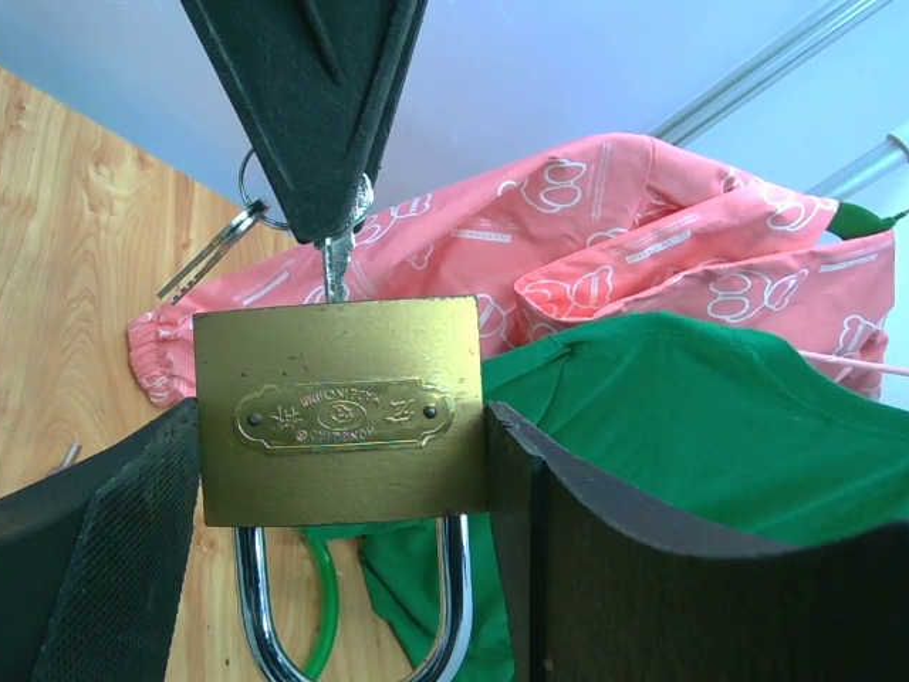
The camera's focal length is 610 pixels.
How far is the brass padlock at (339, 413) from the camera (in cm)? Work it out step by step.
True size ≈ 4.9 cm
Edges: (334, 305), (346, 522)
Apparent size = sqrt((346 - 334)^2 + (522 - 305)^2) = 217 px
Depth = focal length * true size / apparent size = 610 * 4.9 / 217 = 13.8 cm
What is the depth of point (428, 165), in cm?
77.8
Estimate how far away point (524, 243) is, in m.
0.414
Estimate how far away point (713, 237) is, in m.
0.387
